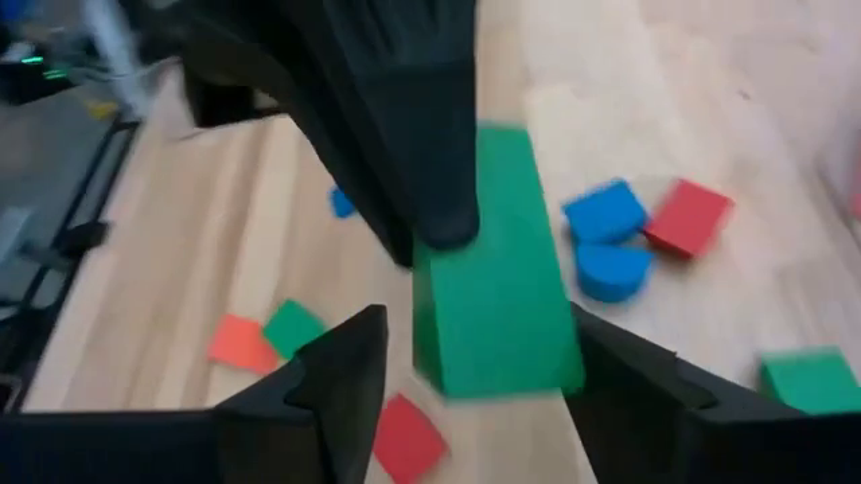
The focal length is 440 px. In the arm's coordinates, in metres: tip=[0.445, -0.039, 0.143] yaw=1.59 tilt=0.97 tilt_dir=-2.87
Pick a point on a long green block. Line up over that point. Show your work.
Long green block: at (494, 335)
Where the gripper would land: (477, 318)
Gap right in the picture ≈ 0.009 m
Gap up in the picture ≈ -0.014 m
Picture right, in the arm's axes = (cos(yaw), sin(yaw)) = (cos(1.59), sin(1.59)) = (-0.019, 1.000)
Picture up, in the arm's axes = (-sin(yaw), cos(yaw)) = (-1.000, -0.019)
Move = gap right × picture right + gap up × picture up = 0.009 × (-0.019, 1.000) + (-0.014) × (-1.000, -0.019) = (0.014, 0.009) m
Goal = tip + move = (0.445, -0.039) + (0.014, 0.009) = (0.459, -0.030) m
Length of the move = √(0.014² + 0.009²) = 0.017 m
Lined up to begin with (within 0.02 m)? 0.017 < 0.02, so yes
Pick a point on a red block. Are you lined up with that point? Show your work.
Red block: at (410, 445)
Where the gripper would land: (477, 318)
Gap right in the picture ≈ -0.068 m
Gap up in the picture ≈ -0.012 m
Picture right, in the arm's axes = (cos(yaw), sin(yaw)) = (cos(1.59), sin(1.59)) = (-0.019, 1.000)
Picture up, in the arm's axes = (-sin(yaw), cos(yaw)) = (-1.000, -0.019)
Move = gap right × picture right + gap up × picture up = -0.068 × (-0.019, 1.000) + (-0.012) × (-1.000, -0.019) = (0.013, -0.068) m
Goal = tip + move = (0.445, -0.039) + (0.013, -0.068) = (0.458, -0.107) m
Length of the move = √(0.013² + (-0.068)²) = 0.069 m
Lined up (within 0.02 m)? 0.069 ≥ 0.02, so no
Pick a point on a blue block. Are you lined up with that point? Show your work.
Blue block: at (606, 214)
Where the gripper would land: (477, 318)
Gap right in the picture ≈ 0.047 m
Gap up in the picture ≈ 0.099 m
Picture right, in the arm's axes = (cos(yaw), sin(yaw)) = (cos(1.59), sin(1.59)) = (-0.019, 1.000)
Picture up, in the arm's axes = (-sin(yaw), cos(yaw)) = (-1.000, -0.019)
Move = gap right × picture right + gap up × picture up = 0.047 × (-0.019, 1.000) + 0.099 × (-1.000, -0.019) = (-0.100, 0.045) m
Goal = tip + move = (0.445, -0.039) + (-0.100, 0.045) = (0.345, 0.006) m
Length of the move = √((-0.100)² + 0.045²) = 0.110 m
Lined up (within 0.02 m)? 0.110 ≥ 0.02, so no
